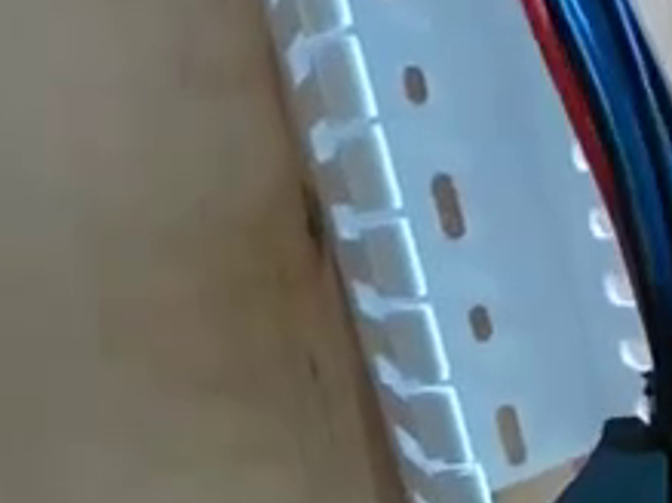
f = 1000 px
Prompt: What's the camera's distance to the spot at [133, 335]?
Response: About 196 millimetres

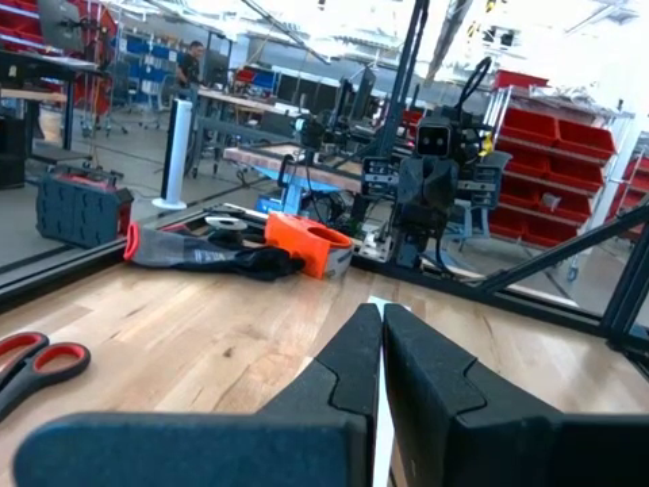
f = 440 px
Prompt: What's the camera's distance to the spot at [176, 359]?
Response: About 413 millimetres

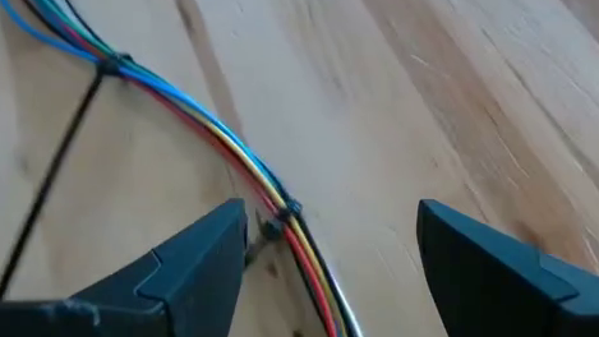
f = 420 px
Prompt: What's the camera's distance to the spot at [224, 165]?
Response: About 183 millimetres

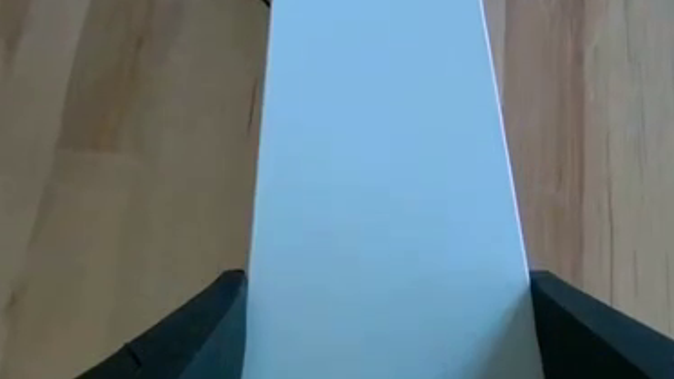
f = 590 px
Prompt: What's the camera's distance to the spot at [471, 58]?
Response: About 121 millimetres

